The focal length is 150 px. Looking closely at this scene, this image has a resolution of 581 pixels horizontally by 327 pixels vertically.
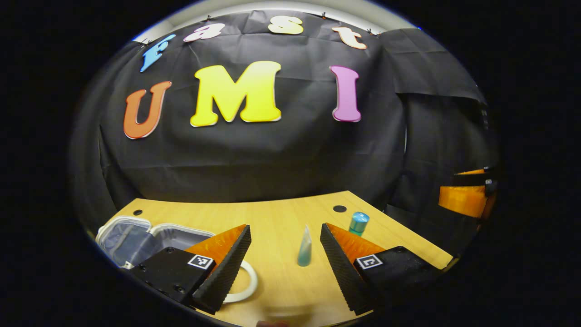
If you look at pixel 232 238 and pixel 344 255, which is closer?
pixel 344 255

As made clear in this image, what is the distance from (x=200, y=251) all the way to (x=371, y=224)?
1.544 feet

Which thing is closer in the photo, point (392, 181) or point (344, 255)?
point (344, 255)

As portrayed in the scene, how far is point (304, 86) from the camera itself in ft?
1.554

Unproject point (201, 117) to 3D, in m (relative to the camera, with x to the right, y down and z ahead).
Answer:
(-0.320, -0.194, 0.423)

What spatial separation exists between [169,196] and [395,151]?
3.664ft

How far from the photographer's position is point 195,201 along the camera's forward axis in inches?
19.24

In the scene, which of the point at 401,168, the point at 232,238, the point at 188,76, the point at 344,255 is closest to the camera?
the point at 344,255

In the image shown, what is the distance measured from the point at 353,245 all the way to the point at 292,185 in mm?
476

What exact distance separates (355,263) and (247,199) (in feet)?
1.732

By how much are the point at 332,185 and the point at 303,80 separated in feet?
1.669

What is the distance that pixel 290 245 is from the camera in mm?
319

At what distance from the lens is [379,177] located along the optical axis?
631mm

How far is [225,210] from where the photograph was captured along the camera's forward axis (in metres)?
0.459

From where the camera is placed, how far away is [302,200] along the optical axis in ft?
1.816

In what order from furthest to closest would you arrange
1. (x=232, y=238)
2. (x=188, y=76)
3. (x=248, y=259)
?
(x=188, y=76), (x=248, y=259), (x=232, y=238)

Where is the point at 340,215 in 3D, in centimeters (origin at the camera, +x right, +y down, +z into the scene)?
(17.3, 19.5, 44.2)

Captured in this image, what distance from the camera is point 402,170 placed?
0.624m

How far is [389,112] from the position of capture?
558mm

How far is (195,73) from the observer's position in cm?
36.4

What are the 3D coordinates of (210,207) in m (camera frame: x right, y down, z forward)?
(-0.303, 0.184, 0.471)

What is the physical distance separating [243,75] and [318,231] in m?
0.653

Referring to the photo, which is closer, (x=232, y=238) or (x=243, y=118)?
(x=232, y=238)
